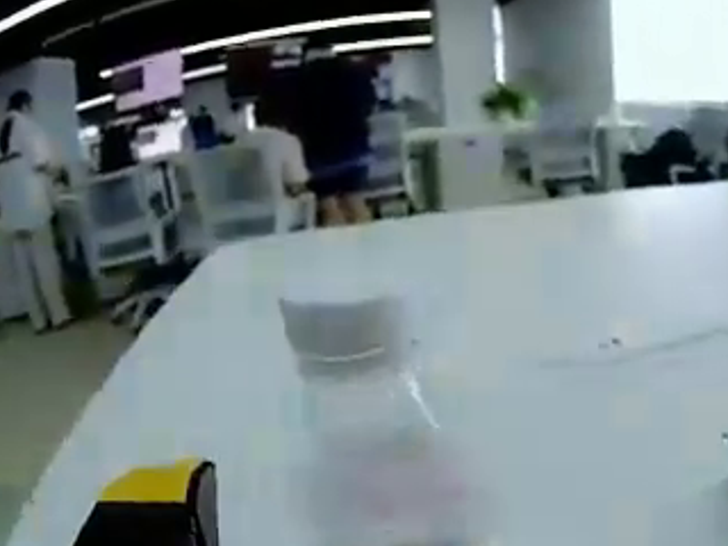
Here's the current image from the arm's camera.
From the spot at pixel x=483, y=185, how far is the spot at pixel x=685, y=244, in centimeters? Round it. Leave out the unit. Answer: 250
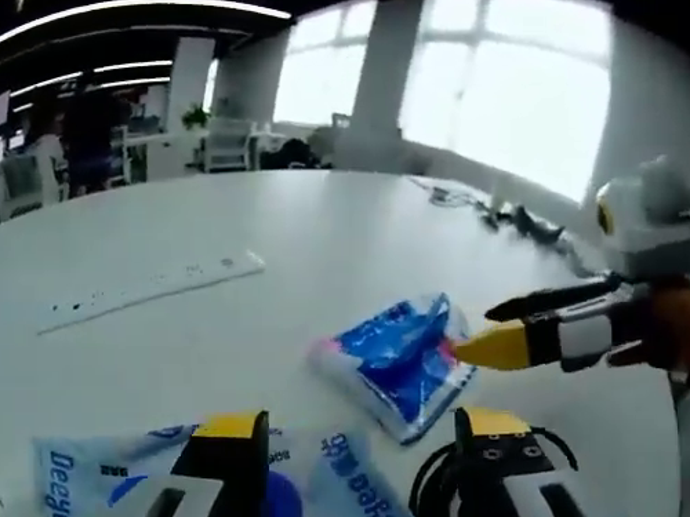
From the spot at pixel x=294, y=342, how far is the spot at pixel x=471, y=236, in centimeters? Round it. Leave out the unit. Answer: 52
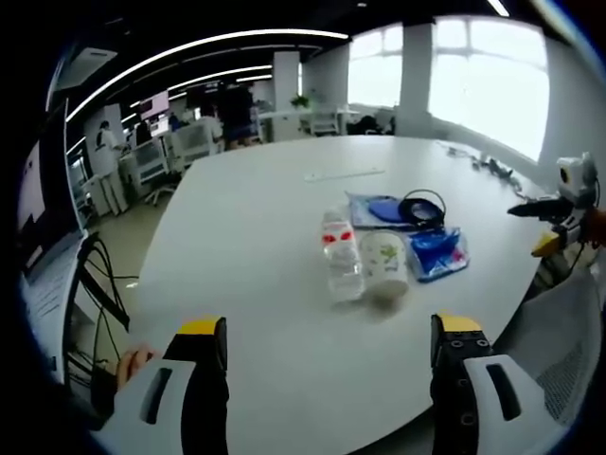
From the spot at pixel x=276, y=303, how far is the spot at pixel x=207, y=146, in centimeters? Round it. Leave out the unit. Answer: 252
